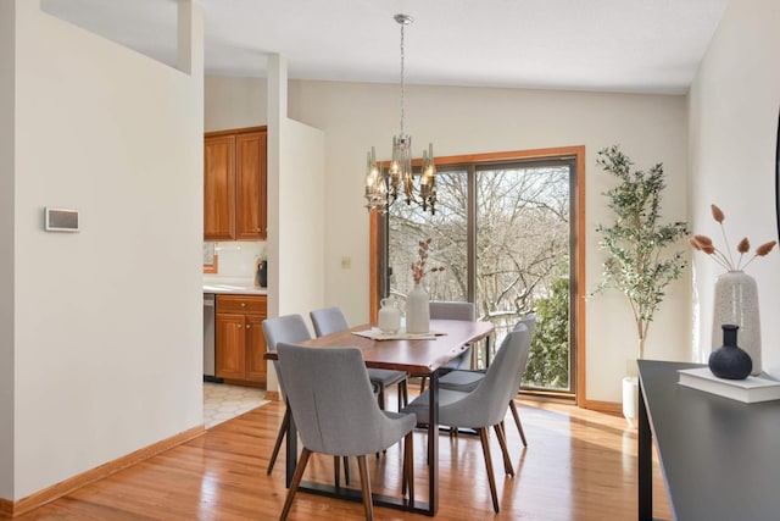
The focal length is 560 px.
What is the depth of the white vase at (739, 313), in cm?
183.3
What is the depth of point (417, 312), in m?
3.512
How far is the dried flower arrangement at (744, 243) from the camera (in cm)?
190.5
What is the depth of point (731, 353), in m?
1.686
